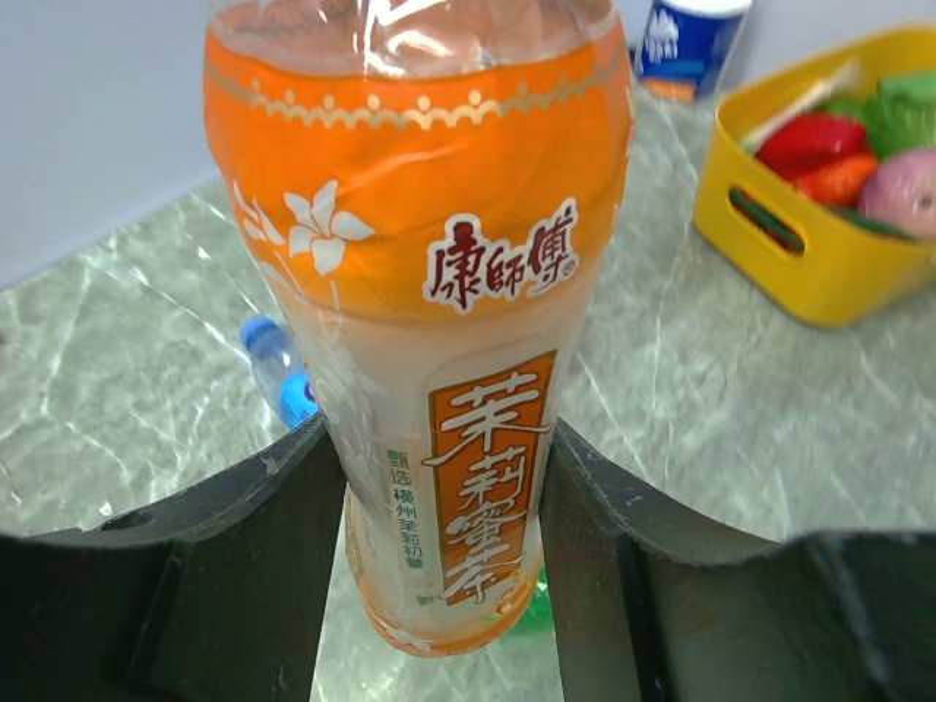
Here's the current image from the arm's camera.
If this picture were projected onto a screen, which side would the yellow bin at [850, 271] be on for the audience in front: left or right? right
To find the yellow bin at [850, 271] in a copy of this photo flipped top-to-bottom, should you look on the right or left? right
